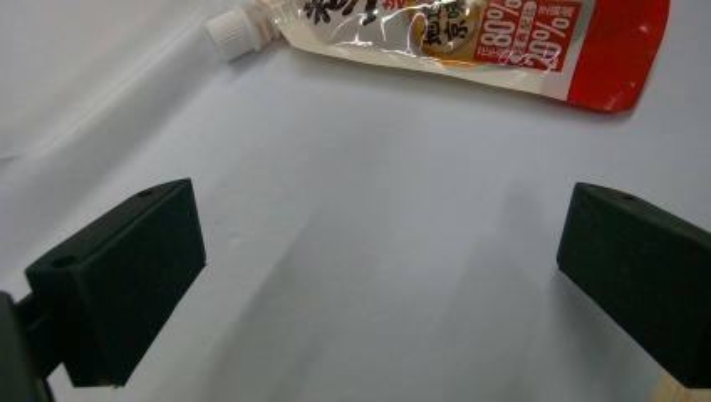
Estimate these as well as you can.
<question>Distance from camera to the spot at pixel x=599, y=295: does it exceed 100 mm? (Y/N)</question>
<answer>N.</answer>
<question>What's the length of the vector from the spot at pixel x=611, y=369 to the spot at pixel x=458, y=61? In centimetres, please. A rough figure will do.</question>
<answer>Around 11 cm.</answer>
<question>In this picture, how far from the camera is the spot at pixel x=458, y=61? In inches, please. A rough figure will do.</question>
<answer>Around 5 in.</answer>
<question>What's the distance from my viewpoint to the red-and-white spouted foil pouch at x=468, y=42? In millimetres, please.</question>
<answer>Around 131 mm.</answer>
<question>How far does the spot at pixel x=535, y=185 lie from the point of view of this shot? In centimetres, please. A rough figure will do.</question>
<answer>Around 12 cm.</answer>
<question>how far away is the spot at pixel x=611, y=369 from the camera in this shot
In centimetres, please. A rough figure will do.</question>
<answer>Around 9 cm.</answer>
